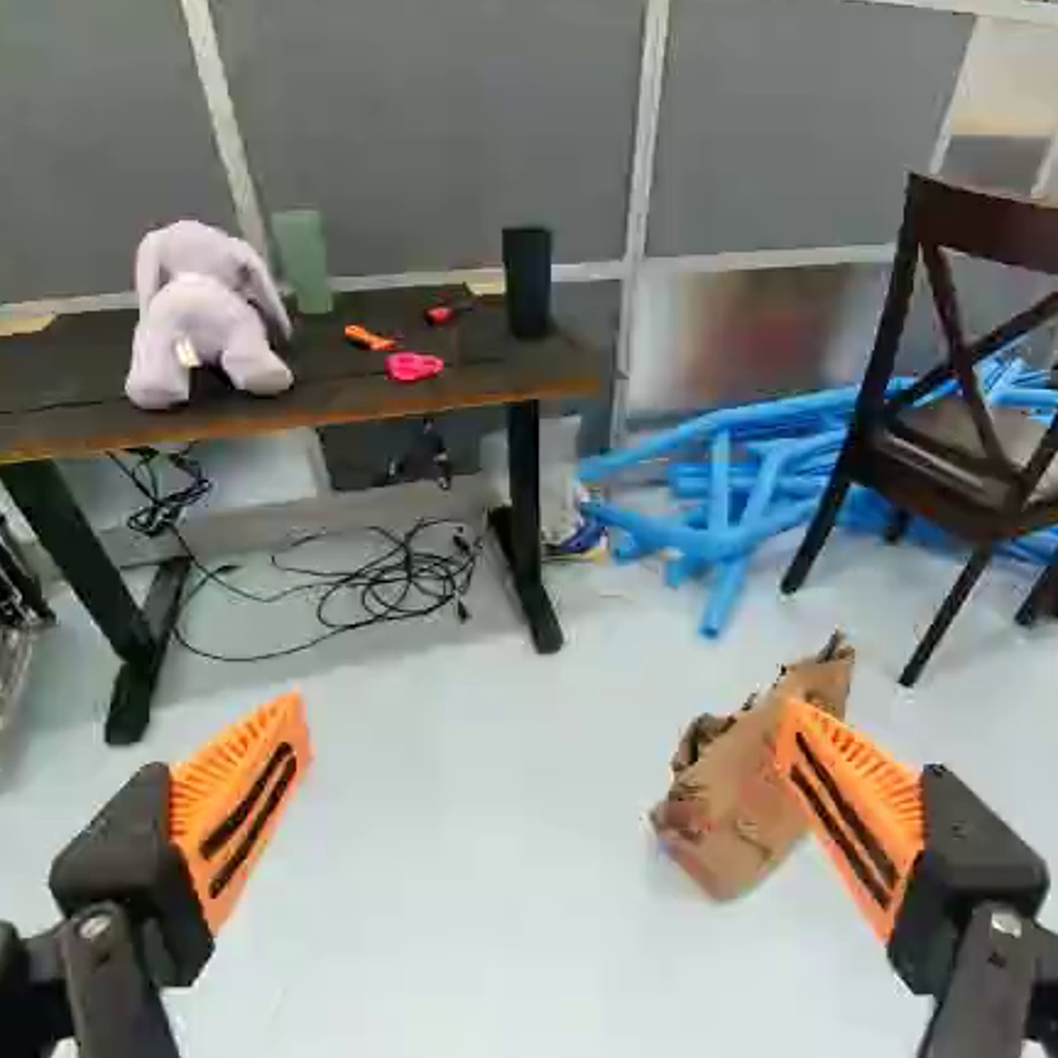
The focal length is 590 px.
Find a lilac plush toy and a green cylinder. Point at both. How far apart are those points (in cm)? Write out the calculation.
Lilac plush toy: at (202, 319), depth ≈ 83.4 cm
Green cylinder: at (302, 265), depth ≈ 113.2 cm
Difference in the image plane ≈ 24.2 cm
Depth difference = 113.2 - 83.4 = 29.8 cm
Straight-line distance = sqrt(difference in the image plane^2 + depth difference^2) = sqrt(24.2^2 + 29.8^2) = 38.4 cm
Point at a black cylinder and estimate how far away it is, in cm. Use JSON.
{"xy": [527, 280], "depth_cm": 102.2}
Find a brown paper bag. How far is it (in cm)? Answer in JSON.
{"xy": [731, 799], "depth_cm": 86.3}
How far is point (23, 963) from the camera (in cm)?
10.2
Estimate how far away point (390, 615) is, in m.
1.465
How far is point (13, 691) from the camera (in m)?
1.173
